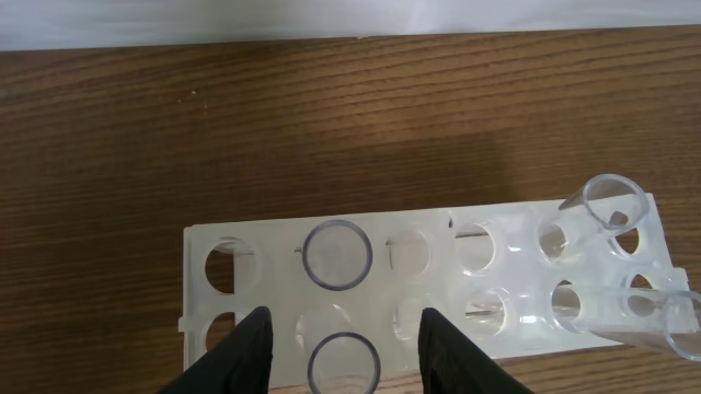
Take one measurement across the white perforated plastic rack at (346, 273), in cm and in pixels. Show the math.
True size: about 18.2 cm
Edges: (180, 321), (669, 260)
Size in the image = sqrt((669 - 180)^2 + (321 - 260)^2) = 493 px
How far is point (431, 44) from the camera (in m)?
0.25
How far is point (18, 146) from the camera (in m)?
0.21
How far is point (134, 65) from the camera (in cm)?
22.9
